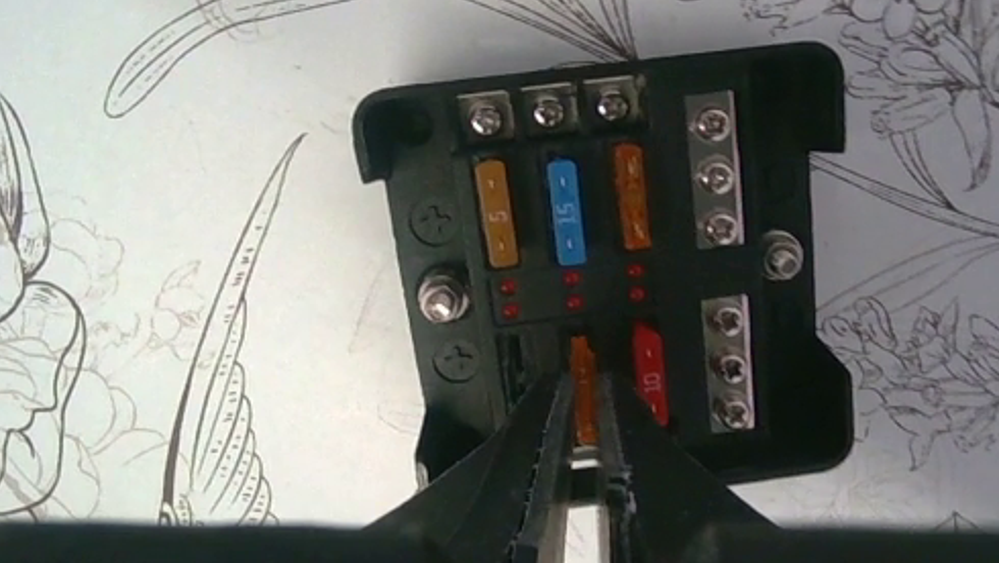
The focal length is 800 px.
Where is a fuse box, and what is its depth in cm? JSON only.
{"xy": [598, 217], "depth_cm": 15.3}
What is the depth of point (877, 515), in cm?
20.6
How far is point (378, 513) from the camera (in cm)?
19.5
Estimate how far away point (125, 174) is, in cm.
16.9
